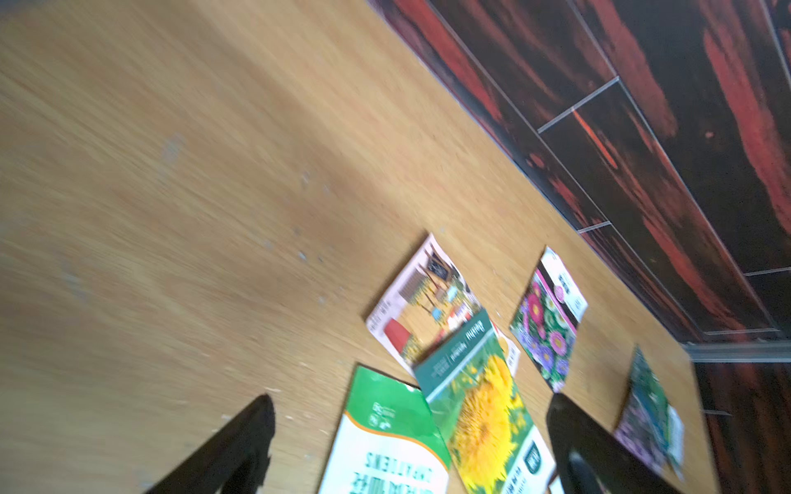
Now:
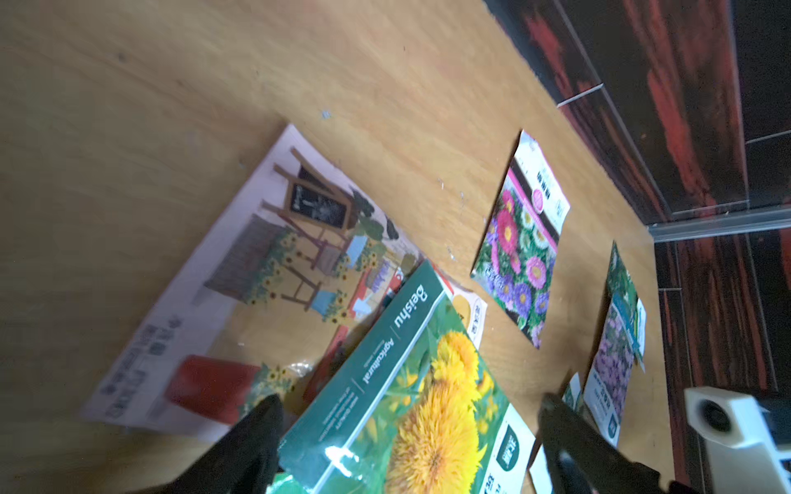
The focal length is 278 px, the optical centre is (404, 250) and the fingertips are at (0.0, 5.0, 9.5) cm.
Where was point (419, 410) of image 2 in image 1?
[476, 392]
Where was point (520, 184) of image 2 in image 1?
[545, 280]
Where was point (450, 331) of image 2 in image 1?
[495, 354]
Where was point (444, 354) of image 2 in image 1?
[491, 367]
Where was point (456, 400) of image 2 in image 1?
[497, 400]
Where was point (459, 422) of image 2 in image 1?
[499, 415]
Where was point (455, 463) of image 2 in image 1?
[495, 439]
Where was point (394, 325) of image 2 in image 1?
[466, 337]
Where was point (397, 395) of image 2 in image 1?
[466, 375]
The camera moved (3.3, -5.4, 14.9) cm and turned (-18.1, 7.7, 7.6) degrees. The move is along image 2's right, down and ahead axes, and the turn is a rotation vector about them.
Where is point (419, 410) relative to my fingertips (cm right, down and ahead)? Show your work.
Match in image 1: (476, 392)
Lens distortion: small
With the camera's turn undone = (476, 392) rotated by (18.1, -7.7, -7.6) degrees = (443, 285)
Parallax in y = 285 - 410 = -125 px
Pixels from centre = 285 - 250 = 35 px
Depth = (focal length * move down - pixels from centre * move ahead) / parallax = (278 * (-5.4) - 35 * 14.9) / (-125) = (-1501.2 - 521.5) / (-125) = -2022.7 / (-125) = 16.2 cm
Right of the camera: about 0.8 cm
Down from the camera: about 8.8 cm
From the fingertips = (right, down, depth) - fingertips = (0.8, 8.8, 16.2) - (0.0, 5.0, 9.5) = (0.8, 3.8, 6.7) cm
Is that point where the fingertips would close? no
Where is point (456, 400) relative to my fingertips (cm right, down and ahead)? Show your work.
Match in image 1: (497, 400)
Lens distortion: small
With the camera's turn undone = (497, 400) rotated by (18.1, -7.7, -7.6) degrees = (461, 288)
Parallax in y = 288 - 400 = -112 px
Pixels from centre = 288 - 250 = 38 px
Depth = (focal length * move down - pixels from centre * move ahead) / parallax = (278 * (-5.4) - 38 * 14.9) / (-112) = (-1501.2 - 566.2) / (-112) = -2067.4 / (-112) = 18.5 cm
Right of the camera: about 3.4 cm
Down from the camera: about 9.4 cm
From the fingertips = (right, down, depth) - fingertips = (3.4, 9.4, 18.5) - (0.0, 5.0, 9.5) = (3.4, 4.4, 9.0) cm
Is that point where the fingertips would close? no
